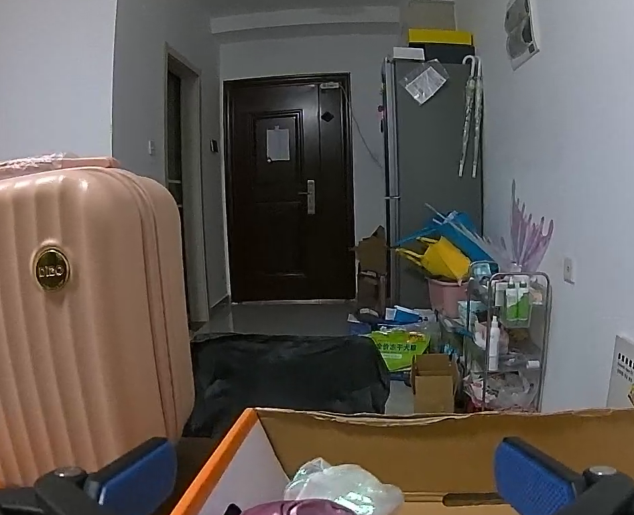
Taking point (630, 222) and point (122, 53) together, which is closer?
point (630, 222)

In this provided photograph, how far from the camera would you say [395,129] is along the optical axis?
2.798 meters

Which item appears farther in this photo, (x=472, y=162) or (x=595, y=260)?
(x=472, y=162)

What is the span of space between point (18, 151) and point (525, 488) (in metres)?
2.976

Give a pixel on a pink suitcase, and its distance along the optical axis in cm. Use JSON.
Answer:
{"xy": [4, 326], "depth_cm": 28.0}

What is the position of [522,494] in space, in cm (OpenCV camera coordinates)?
(5.3, 6.0, 11.0)

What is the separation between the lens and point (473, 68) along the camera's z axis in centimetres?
270.6

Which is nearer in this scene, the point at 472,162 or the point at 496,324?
the point at 496,324

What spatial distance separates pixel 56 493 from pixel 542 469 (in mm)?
107

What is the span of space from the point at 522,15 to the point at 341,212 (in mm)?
2910

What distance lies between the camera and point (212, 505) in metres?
0.227

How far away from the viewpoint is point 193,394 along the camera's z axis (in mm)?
412

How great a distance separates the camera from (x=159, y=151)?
123.25 inches

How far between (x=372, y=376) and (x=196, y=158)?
10.504 feet

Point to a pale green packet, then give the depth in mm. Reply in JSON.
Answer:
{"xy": [345, 479], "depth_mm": 256}

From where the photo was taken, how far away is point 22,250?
0.275 m

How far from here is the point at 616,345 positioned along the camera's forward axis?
48.61 inches

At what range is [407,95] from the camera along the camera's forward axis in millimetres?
2767

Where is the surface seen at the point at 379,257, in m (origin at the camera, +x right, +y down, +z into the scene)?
(0.516, -0.003, 4.134)
